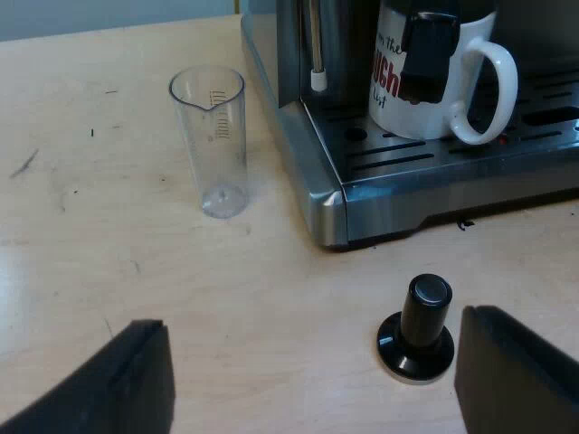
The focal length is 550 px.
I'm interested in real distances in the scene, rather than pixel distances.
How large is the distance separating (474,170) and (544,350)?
13.13 inches

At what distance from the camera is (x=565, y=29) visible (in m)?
0.48

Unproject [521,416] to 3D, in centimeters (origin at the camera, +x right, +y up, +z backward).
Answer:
(3.7, -3.0, -9.1)

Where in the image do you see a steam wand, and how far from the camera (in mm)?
(317, 54), 410 mm

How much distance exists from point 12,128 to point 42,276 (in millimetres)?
196

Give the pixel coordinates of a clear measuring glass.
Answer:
(210,140)

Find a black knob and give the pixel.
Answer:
(421, 325)

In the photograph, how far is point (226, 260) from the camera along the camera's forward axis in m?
0.42

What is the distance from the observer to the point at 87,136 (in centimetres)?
51.7

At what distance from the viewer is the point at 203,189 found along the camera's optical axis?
0.43 meters

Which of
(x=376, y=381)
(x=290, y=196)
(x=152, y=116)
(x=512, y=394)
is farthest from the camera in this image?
(x=152, y=116)

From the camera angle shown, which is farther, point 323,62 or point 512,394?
point 323,62

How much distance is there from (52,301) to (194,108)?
0.556ft

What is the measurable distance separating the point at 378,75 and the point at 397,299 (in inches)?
6.60

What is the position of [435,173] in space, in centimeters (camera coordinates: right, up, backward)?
(10.2, 4.2, -40.3)

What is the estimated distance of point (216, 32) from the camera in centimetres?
65.4

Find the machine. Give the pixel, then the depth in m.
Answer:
(425, 54), 0.251 m

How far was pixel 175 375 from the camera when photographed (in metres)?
0.35

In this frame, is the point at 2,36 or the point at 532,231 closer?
the point at 532,231

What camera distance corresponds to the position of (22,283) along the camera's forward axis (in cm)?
40.0

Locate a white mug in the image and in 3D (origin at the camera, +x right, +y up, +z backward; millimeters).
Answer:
(418, 118), at (92, 84, -414)

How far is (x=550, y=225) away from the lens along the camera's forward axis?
444mm
